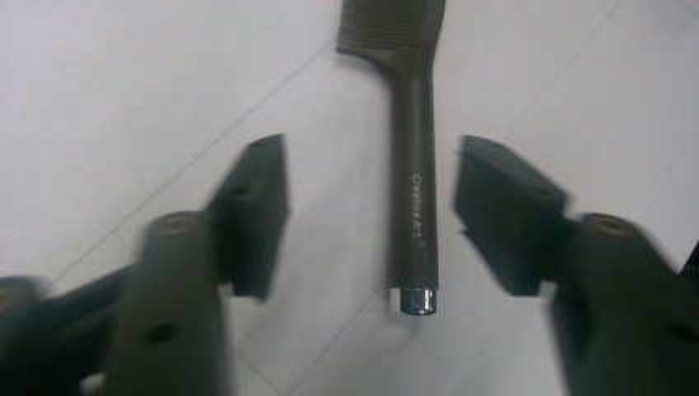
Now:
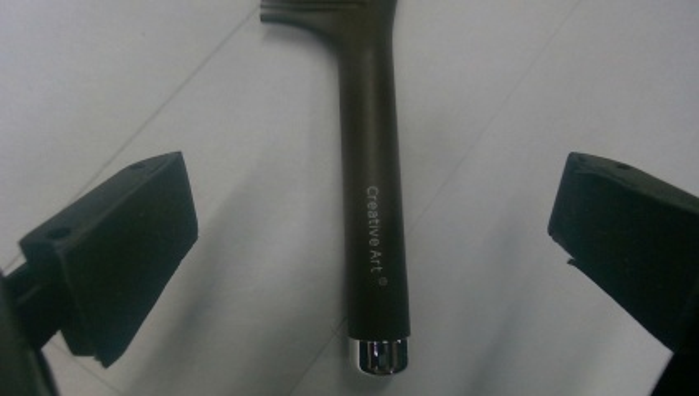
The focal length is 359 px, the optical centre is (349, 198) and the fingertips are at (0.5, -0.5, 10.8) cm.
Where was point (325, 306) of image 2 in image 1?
[369, 269]
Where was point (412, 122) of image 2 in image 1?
[444, 137]
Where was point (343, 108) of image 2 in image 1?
[396, 118]
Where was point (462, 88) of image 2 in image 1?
[482, 114]
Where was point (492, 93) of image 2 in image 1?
[504, 120]
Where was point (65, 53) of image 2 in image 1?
[189, 61]
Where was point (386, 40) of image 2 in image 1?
[429, 73]
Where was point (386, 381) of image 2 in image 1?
[412, 336]
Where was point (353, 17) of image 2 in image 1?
[405, 55]
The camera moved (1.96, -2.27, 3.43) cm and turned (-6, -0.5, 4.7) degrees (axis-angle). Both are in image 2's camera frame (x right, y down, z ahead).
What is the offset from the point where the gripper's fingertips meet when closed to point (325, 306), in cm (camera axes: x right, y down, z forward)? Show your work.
In image 1: (369, 269)
Lens distortion: small
With the camera's turn undone = (369, 269) rotated by (6, 0.5, -4.7) degrees = (376, 229)
Disparity in y = 229 - 306 = -77 px
Pixels from centre = 229 - 198 = 31 px
Depth = (focal length * move down - pixels from centre * move ahead) / disparity = (359 * (-2.27) - 31 * 3.43) / (-77) = (-814.93 - 106.33) / (-77) = -921.26 / (-77) = 12.0 cm
Right of the camera = (x - centre x) * depth / focal length = (325 - 349) * 12.0 / 359 = -0.8 cm
Down from the camera = (y - centre y) * depth / focal length = (306 - 198) * 12.0 / 359 = 3.6 cm
Offset = (right, down, depth) - fingertips = (-0.8, 3.6, 12.0) - (0.5, -0.5, 10.8) = (-1.3, 4.1, 1.2) cm
Is that point where the fingertips would close? no
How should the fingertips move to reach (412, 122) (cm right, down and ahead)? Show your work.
In image 1: (444, 137)
Lens distortion: small
With the camera's turn undone = (444, 137) rotated by (6, 0.5, -4.7) degrees = (443, 89)
Disparity in y = 89 - 122 = -33 px
Pixels from centre = 89 - 198 = -109 px
Depth = (focal length * move down - pixels from centre * move ahead) / disparity = (359 * (-2.27) - (-109) * 3.43) / (-33) = (-814.93 - (-373.87)) / (-33) = -441.06 / (-33) = 13.4 cm
Right of the camera = (x - centre x) * depth / focal length = (412 - 349) * 13.4 / 359 = 2.4 cm
Down from the camera = (y - centre y) * depth / focal length = (122 - 198) * 13.4 / 359 = -2.8 cm
Offset = (right, down, depth) - fingertips = (2.4, -2.8, 13.4) - (0.5, -0.5, 10.8) = (1.9, -2.3, 2.6) cm
Is that point where the fingertips would close? no
